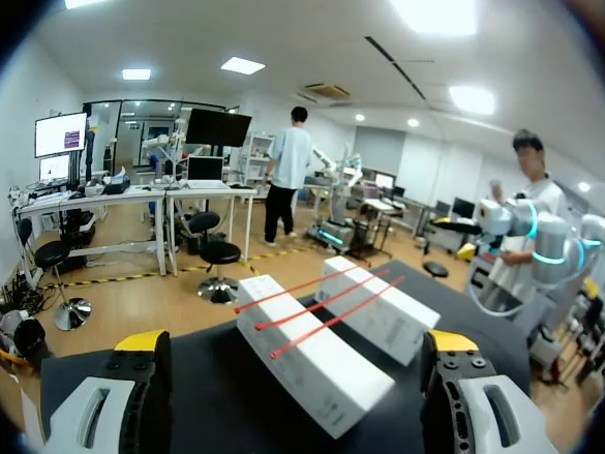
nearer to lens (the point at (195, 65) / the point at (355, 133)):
point at (195, 65)
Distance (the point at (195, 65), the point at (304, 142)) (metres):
2.61
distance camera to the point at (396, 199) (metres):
4.90
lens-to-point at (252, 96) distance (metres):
4.26
